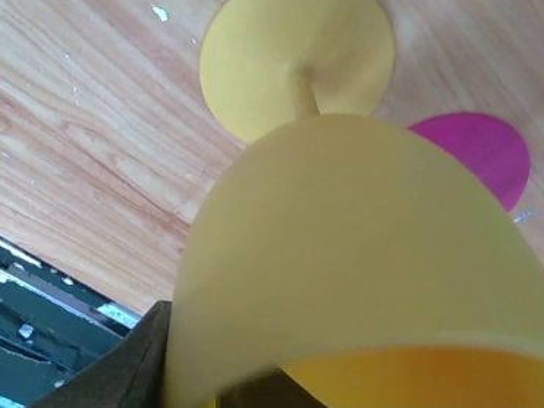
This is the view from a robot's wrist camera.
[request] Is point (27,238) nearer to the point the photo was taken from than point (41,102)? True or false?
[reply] False
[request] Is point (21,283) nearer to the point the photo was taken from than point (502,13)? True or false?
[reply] False
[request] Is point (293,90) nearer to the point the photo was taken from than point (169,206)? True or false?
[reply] True
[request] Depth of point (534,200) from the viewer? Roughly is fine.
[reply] 0.28 m
